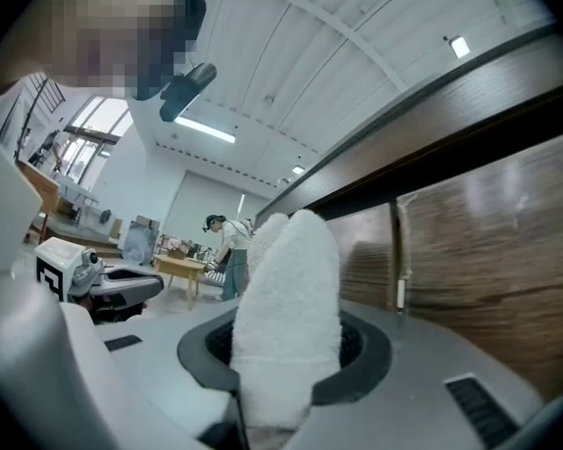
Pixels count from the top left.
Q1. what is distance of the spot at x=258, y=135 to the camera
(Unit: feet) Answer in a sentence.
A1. The depth is 9 ft.

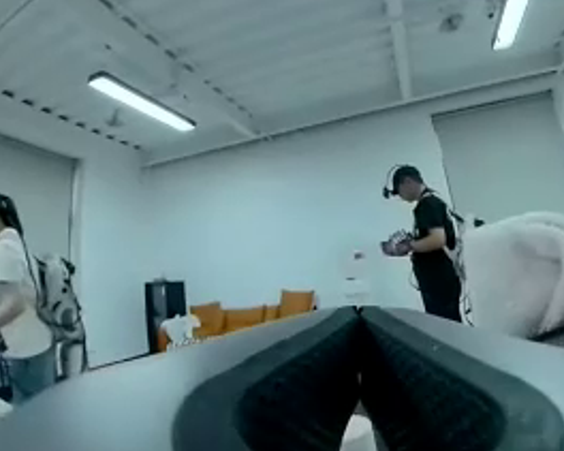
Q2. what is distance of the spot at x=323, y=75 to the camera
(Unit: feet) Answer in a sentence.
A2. The depth is 10 ft.

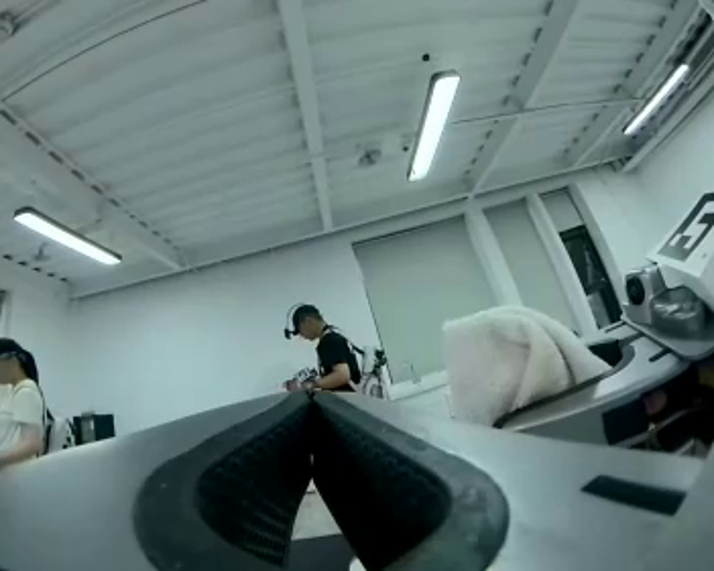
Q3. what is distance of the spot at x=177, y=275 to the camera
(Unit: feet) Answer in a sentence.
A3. The depth is 12 ft.

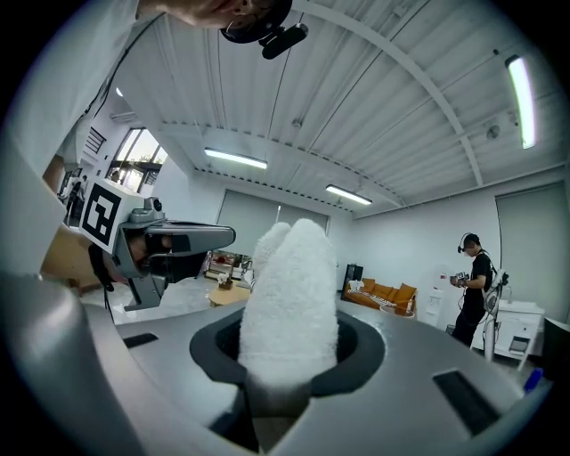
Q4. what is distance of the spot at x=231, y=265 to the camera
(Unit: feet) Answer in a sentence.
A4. The depth is 12 ft.

